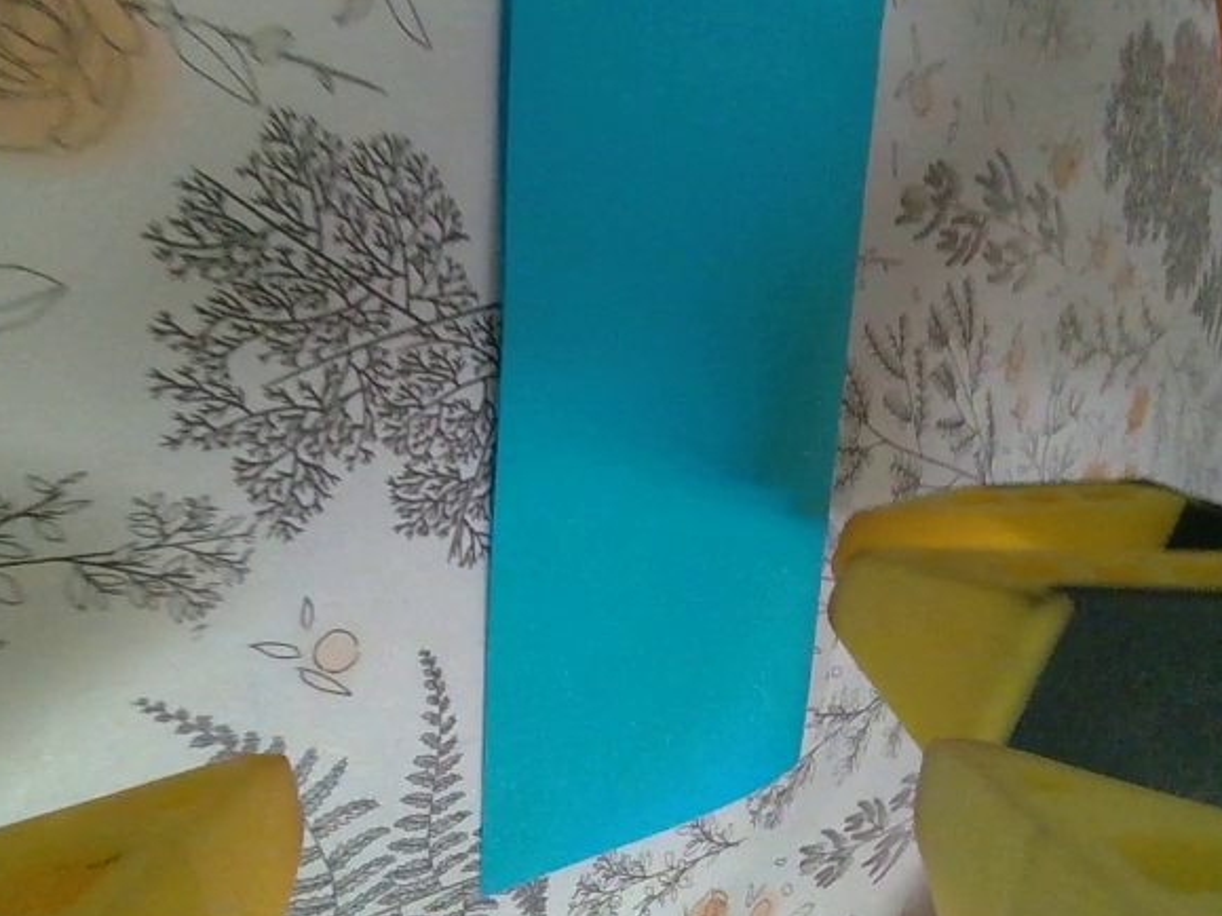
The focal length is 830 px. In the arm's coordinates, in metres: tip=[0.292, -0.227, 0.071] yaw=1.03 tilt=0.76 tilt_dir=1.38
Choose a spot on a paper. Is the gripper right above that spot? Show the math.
Paper: pixel (670, 402)
Spot straight below the gripper: (380, 647)
Offset right in the picture ≈ 0.065 m
Offset up in the picture ≈ 0.035 m
Picture right, in the arm's axes = (cos(yaw), sin(yaw)) = (cos(1.03), sin(1.03)) = (0.515, 0.857)
Picture up, in the arm's axes = (-sin(yaw), cos(yaw)) = (-0.857, 0.515)
Move = offset right * picture right + offset up * picture up = 0.065 * (0.515, 0.857) + 0.035 * (-0.857, 0.515) = (0.003, 0.074) m
Goal = tip + move = (0.292, -0.227) + (0.003, 0.074) = (0.295, -0.153) m
Distance to move = sqrt(0.003^2 + 0.074^2) = 0.074 m
Lined up (within 0.02 m)? 0.074 >= 0.02, so no
